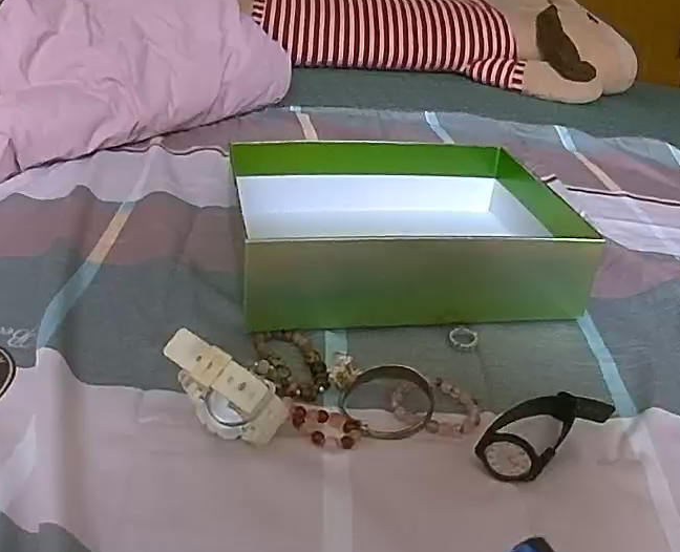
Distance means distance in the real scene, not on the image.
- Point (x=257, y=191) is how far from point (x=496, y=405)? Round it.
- 31 cm.
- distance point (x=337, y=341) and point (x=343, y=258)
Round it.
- 6 cm.
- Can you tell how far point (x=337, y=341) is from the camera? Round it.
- 45 cm.
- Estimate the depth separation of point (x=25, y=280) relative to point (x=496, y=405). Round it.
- 8 cm.
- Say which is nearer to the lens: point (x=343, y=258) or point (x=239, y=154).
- Point (x=343, y=258).
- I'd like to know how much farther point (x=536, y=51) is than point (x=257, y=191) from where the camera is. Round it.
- 57 cm.
